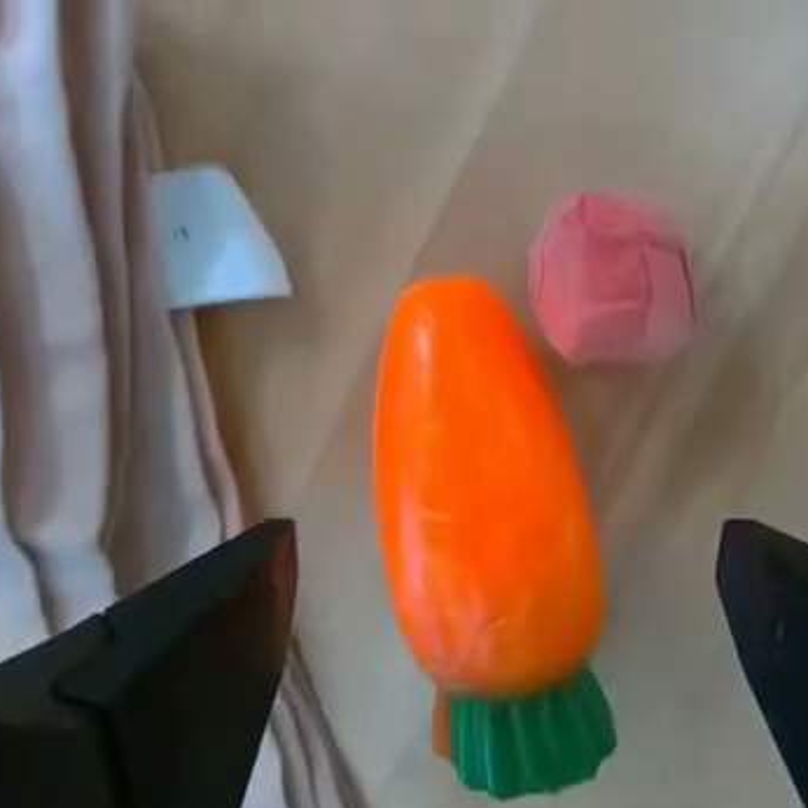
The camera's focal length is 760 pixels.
Q: Say the depth of the carrot at (479, 491).
A: Depth: 12.3cm.
Q: What length does the carrot at (479, 491) have?
A: Somewhere around 9.0cm.
Q: Does the carrot at (479, 491) measure wider than 7cm across? Return a boolean.
A: False
